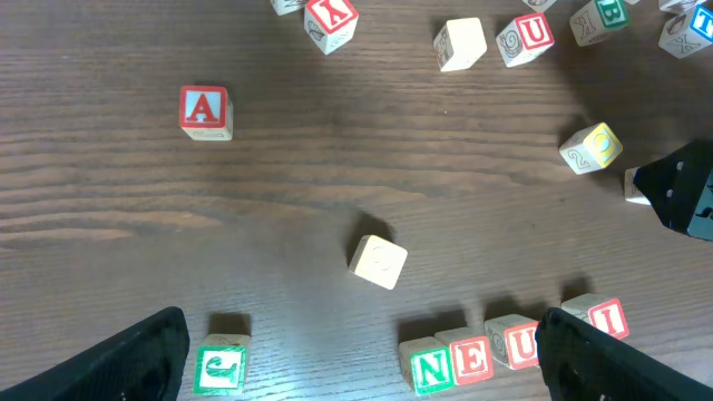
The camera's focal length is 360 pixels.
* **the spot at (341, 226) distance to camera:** 28.4cm
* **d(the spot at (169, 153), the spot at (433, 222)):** 21.1cm
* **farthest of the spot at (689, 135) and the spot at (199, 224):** The spot at (689, 135)
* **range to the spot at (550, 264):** 31.3cm
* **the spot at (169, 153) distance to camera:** 26.7cm
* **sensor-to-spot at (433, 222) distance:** 29.8cm
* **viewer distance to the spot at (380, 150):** 29.6cm
